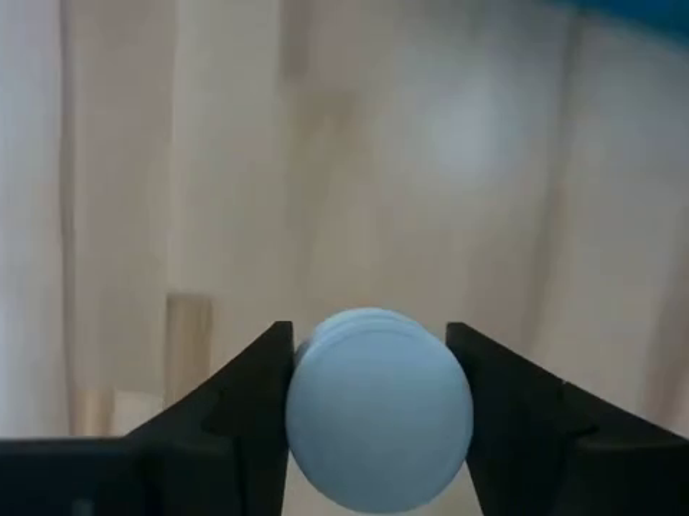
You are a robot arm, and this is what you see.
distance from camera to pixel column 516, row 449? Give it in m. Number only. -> 0.074
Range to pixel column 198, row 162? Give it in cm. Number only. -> 19.8
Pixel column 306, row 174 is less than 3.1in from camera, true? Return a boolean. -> false
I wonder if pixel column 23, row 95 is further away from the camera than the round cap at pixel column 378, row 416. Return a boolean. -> true
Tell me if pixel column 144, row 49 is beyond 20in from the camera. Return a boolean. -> false
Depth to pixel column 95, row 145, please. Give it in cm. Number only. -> 19.8
